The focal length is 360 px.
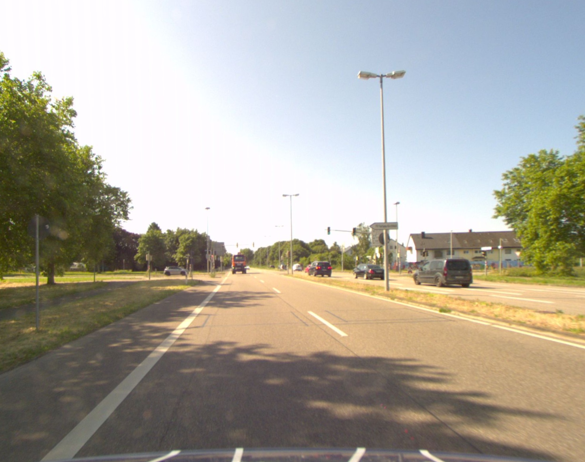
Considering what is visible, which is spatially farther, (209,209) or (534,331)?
(209,209)

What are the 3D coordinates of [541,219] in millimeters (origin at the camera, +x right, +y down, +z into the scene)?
(22962, -797, 38596)

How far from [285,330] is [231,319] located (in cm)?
241

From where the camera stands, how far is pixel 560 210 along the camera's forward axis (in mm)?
36483

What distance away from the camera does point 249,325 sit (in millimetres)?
9578

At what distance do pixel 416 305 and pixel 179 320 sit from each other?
26.2 feet

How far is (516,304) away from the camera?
14170 mm

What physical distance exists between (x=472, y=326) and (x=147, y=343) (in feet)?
25.6

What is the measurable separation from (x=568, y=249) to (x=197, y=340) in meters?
39.7

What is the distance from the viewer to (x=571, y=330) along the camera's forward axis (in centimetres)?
817

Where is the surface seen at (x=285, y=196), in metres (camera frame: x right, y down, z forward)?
(-1.46, -4.29, 47.11)

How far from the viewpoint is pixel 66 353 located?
6548mm

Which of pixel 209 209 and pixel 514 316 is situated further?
pixel 209 209

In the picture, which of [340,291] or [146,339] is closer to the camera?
[146,339]

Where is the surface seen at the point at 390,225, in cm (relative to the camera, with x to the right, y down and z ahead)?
(425, -16, 1753)

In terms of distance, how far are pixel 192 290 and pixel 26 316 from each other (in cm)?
1166

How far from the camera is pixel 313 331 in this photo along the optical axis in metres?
8.66

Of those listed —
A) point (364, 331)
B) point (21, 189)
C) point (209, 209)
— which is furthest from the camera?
point (209, 209)

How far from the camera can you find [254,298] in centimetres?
1728

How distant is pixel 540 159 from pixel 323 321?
38505 mm

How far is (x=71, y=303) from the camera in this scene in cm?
1636

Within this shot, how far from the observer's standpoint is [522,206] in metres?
45.5

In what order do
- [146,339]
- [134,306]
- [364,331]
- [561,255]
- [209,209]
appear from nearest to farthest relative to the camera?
1. [146,339]
2. [364,331]
3. [134,306]
4. [561,255]
5. [209,209]
